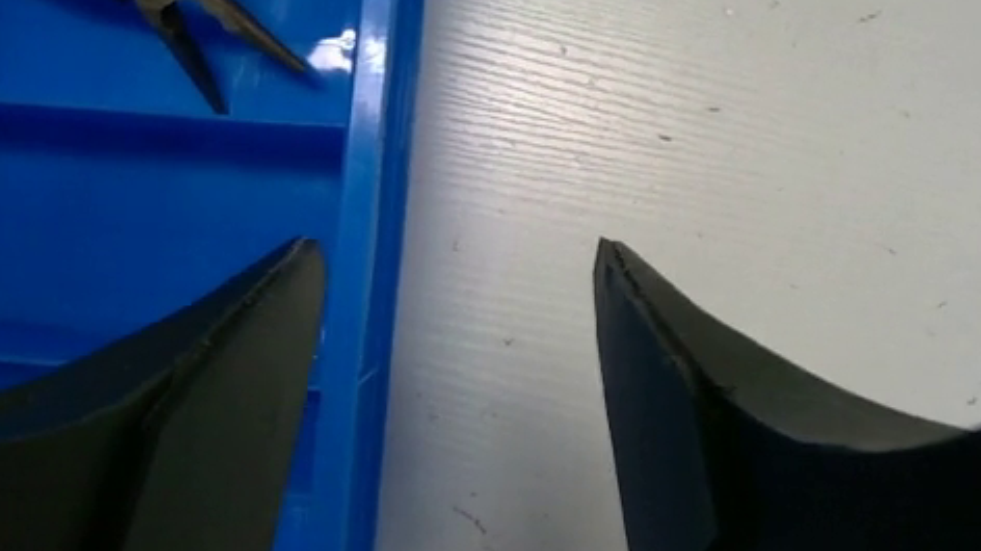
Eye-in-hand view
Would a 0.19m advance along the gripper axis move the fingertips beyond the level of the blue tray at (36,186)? Yes
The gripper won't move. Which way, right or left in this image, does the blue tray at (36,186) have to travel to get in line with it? Right
